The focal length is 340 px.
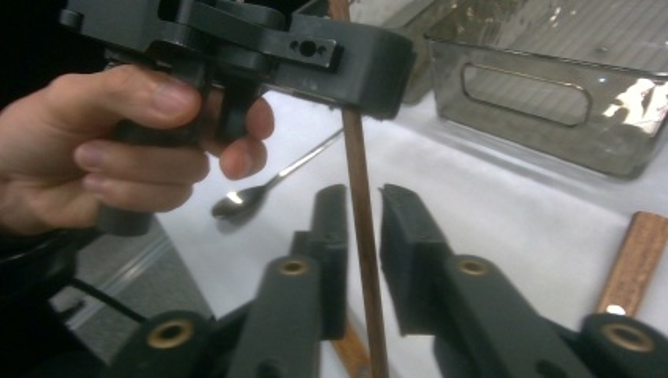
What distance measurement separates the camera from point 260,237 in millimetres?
277

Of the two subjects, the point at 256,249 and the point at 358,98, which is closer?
the point at 358,98

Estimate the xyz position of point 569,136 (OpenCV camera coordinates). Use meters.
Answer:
(0.151, -0.034, 0.216)

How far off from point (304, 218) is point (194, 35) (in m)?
0.181

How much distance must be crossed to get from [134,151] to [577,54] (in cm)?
35.2

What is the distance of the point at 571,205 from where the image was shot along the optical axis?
213mm

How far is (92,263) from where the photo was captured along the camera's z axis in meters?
1.364

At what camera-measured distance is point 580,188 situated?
21.8 cm

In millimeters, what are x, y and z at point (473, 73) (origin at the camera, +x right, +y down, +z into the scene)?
(99, -82, 238)

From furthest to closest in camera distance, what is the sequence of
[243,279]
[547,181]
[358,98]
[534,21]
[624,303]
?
[534,21]
[243,279]
[547,181]
[624,303]
[358,98]

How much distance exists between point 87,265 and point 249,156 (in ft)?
5.134

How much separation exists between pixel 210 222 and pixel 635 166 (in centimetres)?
31.1

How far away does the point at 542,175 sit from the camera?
0.233 m

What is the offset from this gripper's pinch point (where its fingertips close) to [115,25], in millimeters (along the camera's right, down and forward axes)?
(-83, -65, 4)

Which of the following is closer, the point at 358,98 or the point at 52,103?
the point at 358,98

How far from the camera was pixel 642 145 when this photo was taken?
0.620ft

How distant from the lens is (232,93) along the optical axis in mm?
160

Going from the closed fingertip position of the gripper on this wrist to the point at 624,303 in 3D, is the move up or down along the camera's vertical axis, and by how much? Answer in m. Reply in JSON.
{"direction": "down", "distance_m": 0.045}

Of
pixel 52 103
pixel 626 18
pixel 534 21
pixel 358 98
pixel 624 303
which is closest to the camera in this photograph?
pixel 358 98

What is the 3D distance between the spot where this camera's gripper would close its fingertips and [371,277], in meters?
0.020

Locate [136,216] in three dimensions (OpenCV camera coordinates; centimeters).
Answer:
(-9.8, 1.3, 17.0)

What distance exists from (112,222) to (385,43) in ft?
0.502

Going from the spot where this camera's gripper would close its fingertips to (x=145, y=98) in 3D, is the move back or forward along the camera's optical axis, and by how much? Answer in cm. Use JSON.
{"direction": "forward", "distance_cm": 1.9}

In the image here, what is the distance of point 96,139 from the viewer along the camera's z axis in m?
0.156

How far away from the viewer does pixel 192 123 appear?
16.4cm

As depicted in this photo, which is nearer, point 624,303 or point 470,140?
point 624,303

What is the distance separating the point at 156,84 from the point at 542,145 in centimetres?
23.9
